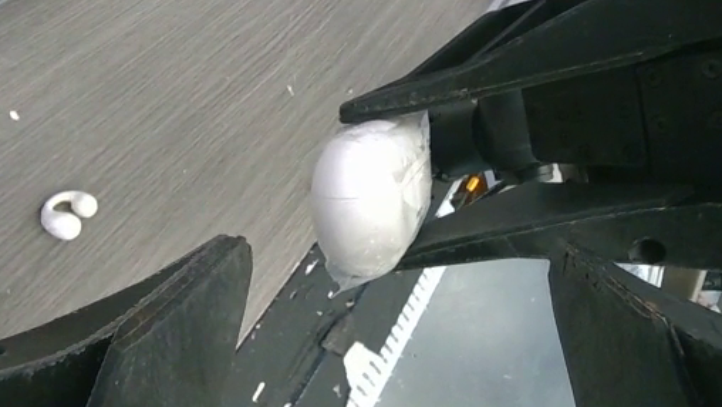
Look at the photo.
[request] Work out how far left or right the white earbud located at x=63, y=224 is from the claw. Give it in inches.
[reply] left 7.0 inches
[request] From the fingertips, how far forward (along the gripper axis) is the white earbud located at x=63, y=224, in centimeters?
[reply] 8.7 centimeters
